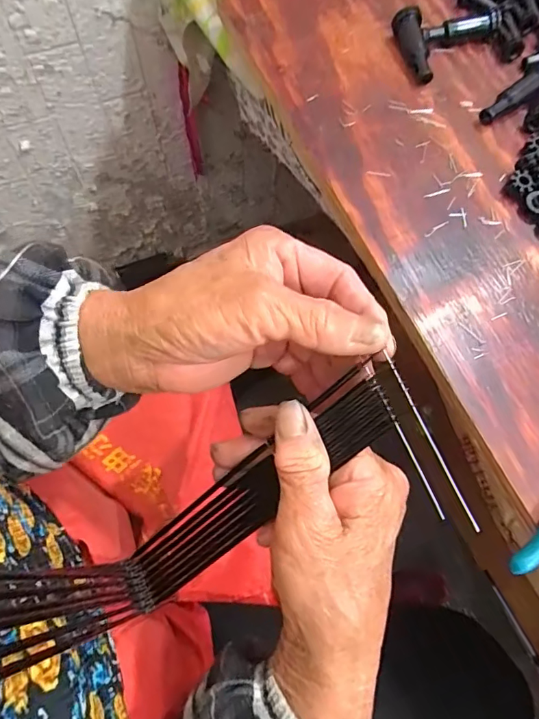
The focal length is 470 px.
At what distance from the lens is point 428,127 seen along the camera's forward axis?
37.9 centimetres

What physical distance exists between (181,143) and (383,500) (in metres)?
0.847

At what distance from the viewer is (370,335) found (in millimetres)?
204

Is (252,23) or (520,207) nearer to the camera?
(520,207)

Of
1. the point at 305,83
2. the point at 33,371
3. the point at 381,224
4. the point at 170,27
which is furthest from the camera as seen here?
the point at 170,27

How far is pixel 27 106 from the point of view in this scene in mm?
686

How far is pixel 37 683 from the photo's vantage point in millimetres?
188

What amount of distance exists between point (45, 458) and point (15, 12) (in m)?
0.619

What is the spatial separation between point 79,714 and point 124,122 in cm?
82.5

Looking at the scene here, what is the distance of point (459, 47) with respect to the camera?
40.9 cm

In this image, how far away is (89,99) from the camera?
0.722 metres

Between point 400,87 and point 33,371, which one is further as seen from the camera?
point 400,87

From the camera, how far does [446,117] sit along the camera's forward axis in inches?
15.19

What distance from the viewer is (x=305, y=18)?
16.31 inches

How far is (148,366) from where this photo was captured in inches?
8.47

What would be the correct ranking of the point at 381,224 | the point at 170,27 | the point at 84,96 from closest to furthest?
the point at 381,224, the point at 170,27, the point at 84,96

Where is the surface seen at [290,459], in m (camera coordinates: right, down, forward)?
(0.010, 0.046, 0.220)

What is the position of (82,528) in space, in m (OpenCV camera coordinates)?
(-0.120, 0.108, 0.301)

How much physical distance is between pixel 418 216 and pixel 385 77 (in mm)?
147

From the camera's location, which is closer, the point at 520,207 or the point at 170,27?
the point at 520,207

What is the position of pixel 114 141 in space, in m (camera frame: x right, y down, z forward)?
(-0.272, -0.383, 0.814)

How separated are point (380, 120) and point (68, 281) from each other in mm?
289

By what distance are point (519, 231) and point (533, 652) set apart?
37.53 inches
